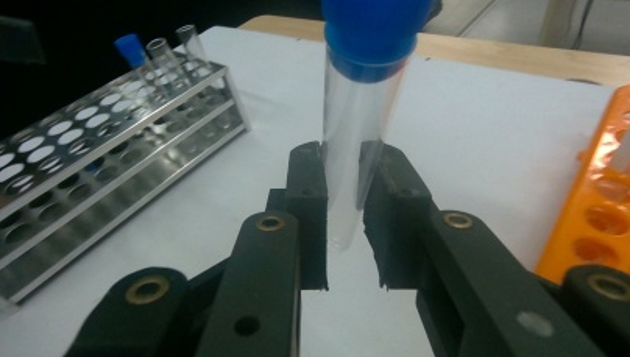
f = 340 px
The metal rack at column 91, row 159 and the blue cap at column 373, row 27: which is further from the camera? Use a full sentence. As for the metal rack at column 91, row 159 and the blue cap at column 373, row 27, the farther away is the metal rack.
What's the camera depth reading for the surface at column 144, row 223? (Unit: cm) Roughly is fine. Use a full sentence. From where the picture was taken, the surface at column 144, row 223 is about 29 cm away.
Estimate, in the real 3D scene, the distance from the metal rack at column 91, row 159 to the blue cap at column 373, row 27. (Unit: cm) Roughly is fine. Use a full sentence. As the crow flies, the metal rack at column 91, row 159 to the blue cap at column 373, row 27 is 27 cm.
depth from camera for the surface at column 189, row 13
(Unit: cm) Roughly is fine. Use a full sentence. The distance between the camera and the surface at column 189, row 13 comes out to 86 cm.
More than 380 cm between the camera and the surface at column 607, row 13? no
Order the surface at column 262, row 75 and the surface at column 608, row 215 by distance to the camera: which is closest? Use a full sentence. Looking at the surface at column 262, row 75 and the surface at column 608, row 215, the camera sits closer to the surface at column 608, row 215.
Who's closer to the camera, the surface at column 604, row 205 or the surface at column 440, row 127? Use a full sentence. In the comparison between the surface at column 604, row 205 and the surface at column 440, row 127, the closer to the camera is the surface at column 604, row 205.
